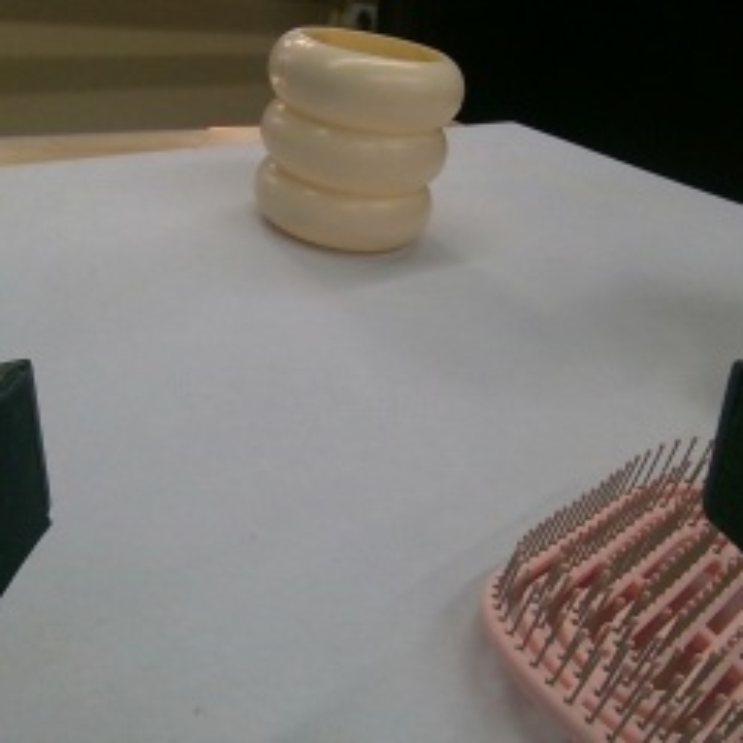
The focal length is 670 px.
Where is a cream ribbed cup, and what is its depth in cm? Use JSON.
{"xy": [363, 85], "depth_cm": 31.7}
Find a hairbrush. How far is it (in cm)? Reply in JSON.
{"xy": [651, 639], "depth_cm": 17.5}
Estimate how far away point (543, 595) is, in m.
0.19
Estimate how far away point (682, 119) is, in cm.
105.4
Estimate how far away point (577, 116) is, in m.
1.20
